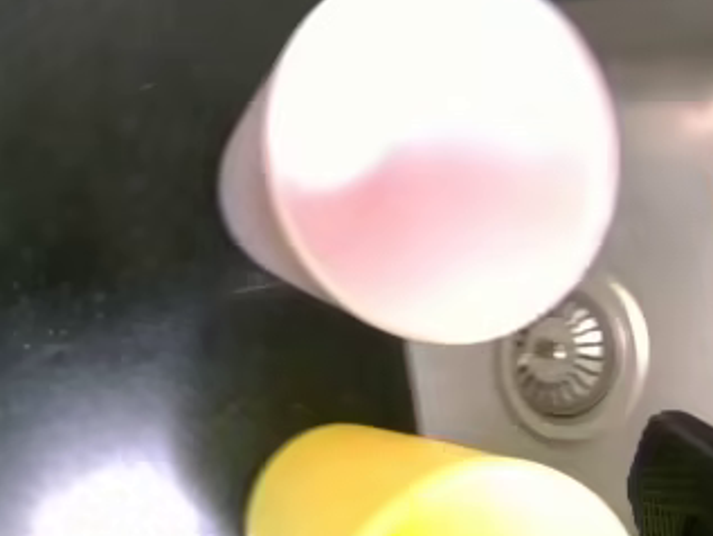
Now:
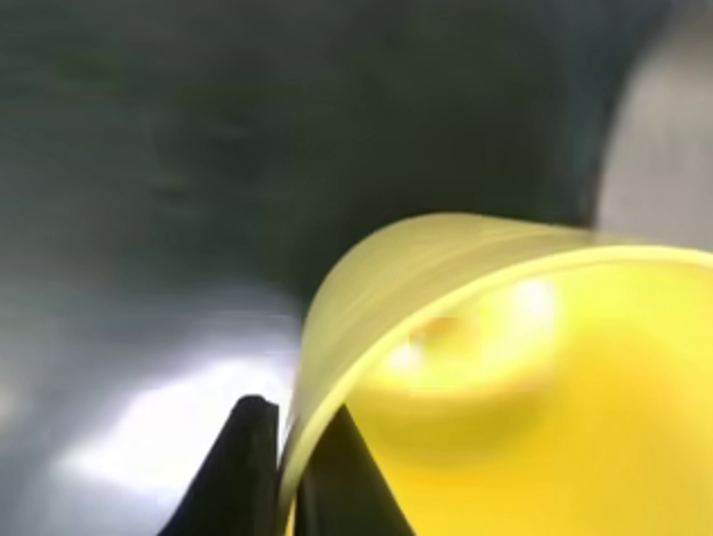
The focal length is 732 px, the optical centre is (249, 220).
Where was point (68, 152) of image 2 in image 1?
out of view
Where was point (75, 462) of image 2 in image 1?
out of view
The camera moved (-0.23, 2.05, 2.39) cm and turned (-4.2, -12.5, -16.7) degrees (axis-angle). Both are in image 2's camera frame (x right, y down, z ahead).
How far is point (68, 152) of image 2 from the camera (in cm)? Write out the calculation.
Match in image 1: out of view, so can't triangulate
Depth by eye: about 18.9 cm
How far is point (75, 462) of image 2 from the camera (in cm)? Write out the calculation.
Match in image 1: out of view, so can't triangulate
Depth by eye: about 19.1 cm
